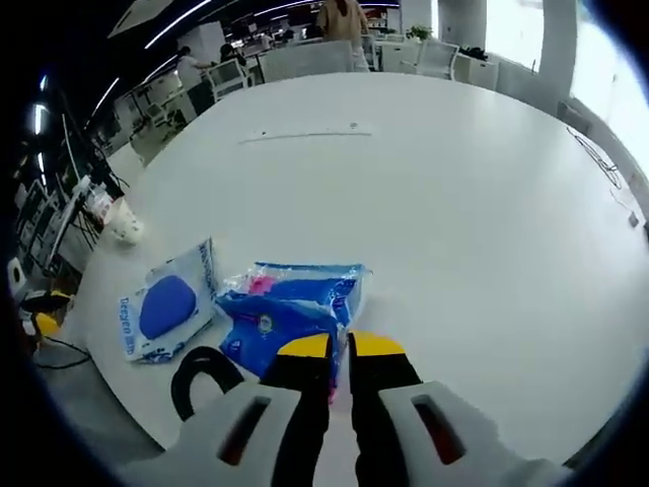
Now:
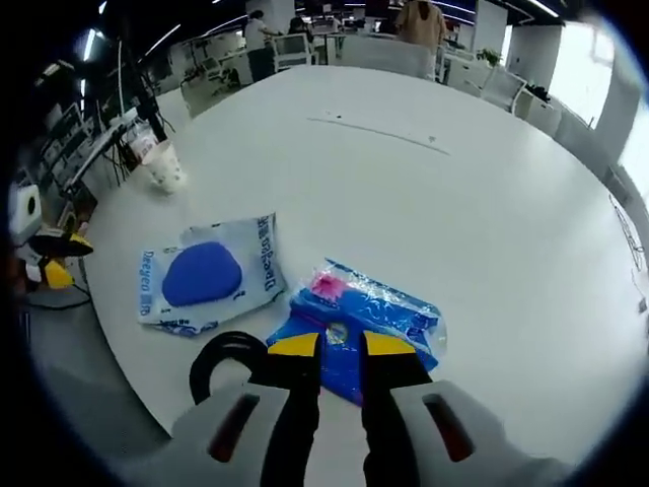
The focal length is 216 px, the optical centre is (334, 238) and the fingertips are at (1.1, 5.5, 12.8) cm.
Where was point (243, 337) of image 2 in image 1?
[205, 350]
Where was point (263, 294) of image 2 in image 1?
[211, 308]
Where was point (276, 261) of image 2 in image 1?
[214, 277]
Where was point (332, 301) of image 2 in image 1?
[259, 297]
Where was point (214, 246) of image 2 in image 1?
[171, 278]
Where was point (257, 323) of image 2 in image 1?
[213, 335]
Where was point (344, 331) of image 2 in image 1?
[269, 320]
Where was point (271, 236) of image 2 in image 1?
[209, 258]
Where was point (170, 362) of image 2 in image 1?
[157, 388]
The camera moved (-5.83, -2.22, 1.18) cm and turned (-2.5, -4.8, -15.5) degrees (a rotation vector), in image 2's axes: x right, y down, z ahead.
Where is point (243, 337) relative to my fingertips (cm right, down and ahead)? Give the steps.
Same point in image 1: (205, 350)
Lens distortion: too large to triangulate
Depth by eye ≈ 17.4 cm
Right of the camera ≈ -8.5 cm
Down from the camera ≈ 9.3 cm
From the fingertips = (right, down, depth) - fingertips = (-8.5, 9.3, 17.4) - (1.1, 5.5, 12.8) = (-9.6, 3.8, 4.6) cm
Between the fingers? no
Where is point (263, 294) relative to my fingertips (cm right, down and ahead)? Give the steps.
Same point in image 1: (211, 308)
Lens distortion: too large to triangulate
Depth by eye ≈ 19.0 cm
Right of the camera ≈ -6.7 cm
Down from the camera ≈ 5.3 cm
From the fingertips = (right, down, depth) - fingertips = (-6.7, 5.3, 19.0) - (1.1, 5.5, 12.8) = (-7.8, -0.2, 6.2) cm
Between the fingers? no
